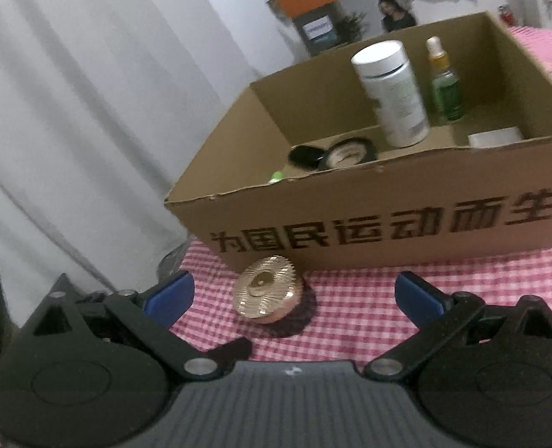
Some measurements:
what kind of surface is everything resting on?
a pink and black checked cloth
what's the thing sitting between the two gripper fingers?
a round ridged copper-colored object with a dark base
Using depth, how far is the box @ (374, 217) from pixel (45, 114)?
1135 millimeters
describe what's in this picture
A black gripper with blue-grey fingertips is around a round copper-colored object on a checked cloth, in front of an open cardboard box holding a white container, a small green bottle and other items.
